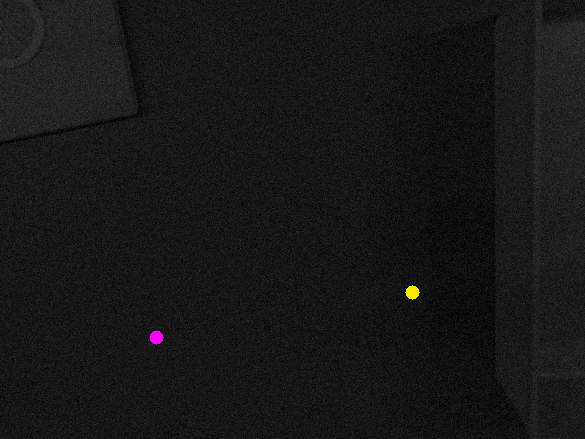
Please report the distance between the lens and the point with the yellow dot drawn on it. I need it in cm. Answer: 52.6
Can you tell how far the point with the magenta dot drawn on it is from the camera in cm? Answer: 52.4
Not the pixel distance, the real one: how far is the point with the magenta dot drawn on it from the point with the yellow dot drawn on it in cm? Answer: 22.1
